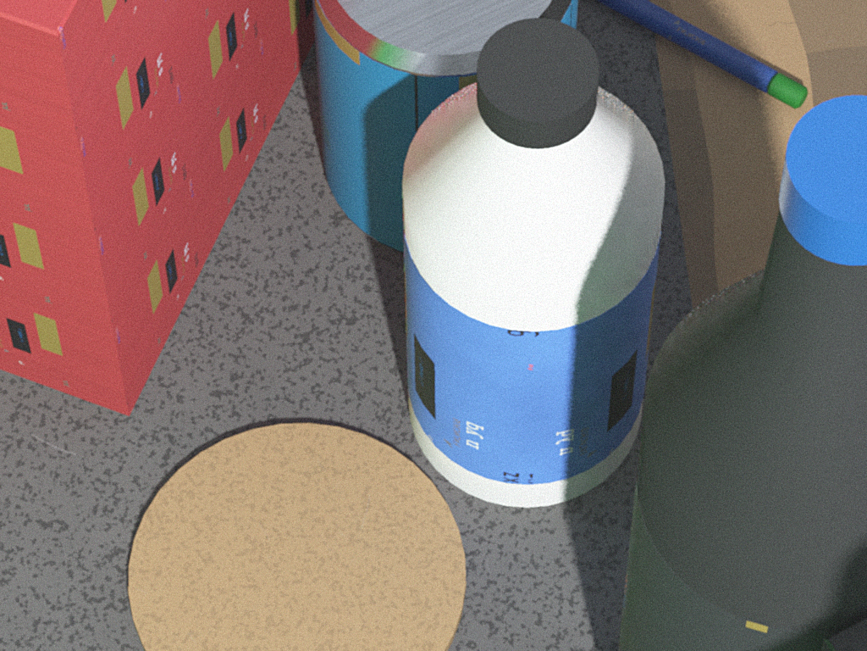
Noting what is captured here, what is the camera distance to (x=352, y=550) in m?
0.98

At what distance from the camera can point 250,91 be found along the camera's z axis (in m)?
1.01

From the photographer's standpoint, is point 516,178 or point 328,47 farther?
point 328,47

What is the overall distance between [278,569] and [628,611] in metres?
0.14

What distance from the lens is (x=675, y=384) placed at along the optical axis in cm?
78.4

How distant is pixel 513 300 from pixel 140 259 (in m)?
0.13

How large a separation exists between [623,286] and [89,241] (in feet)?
0.47

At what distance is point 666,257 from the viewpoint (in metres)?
1.03

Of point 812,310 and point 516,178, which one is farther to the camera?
point 516,178

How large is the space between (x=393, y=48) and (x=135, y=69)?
0.254ft

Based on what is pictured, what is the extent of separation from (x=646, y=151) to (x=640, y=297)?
4.3cm

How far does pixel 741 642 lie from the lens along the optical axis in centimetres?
82.3

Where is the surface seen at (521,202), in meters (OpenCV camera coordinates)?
(0.022, -0.031, 0.866)

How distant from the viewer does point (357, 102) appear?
37.95 inches

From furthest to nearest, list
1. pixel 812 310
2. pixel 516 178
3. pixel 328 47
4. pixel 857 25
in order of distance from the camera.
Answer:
pixel 857 25 → pixel 328 47 → pixel 516 178 → pixel 812 310

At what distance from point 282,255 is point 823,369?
317 mm

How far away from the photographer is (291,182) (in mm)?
1042

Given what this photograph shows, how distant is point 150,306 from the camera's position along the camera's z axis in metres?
0.99

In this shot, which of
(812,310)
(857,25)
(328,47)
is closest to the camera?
(812,310)

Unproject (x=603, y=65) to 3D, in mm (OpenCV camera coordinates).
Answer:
(52, -79, 1061)

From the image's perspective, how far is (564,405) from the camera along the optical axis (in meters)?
0.94

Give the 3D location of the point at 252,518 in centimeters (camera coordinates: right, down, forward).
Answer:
(-5.1, 5.5, 98.6)
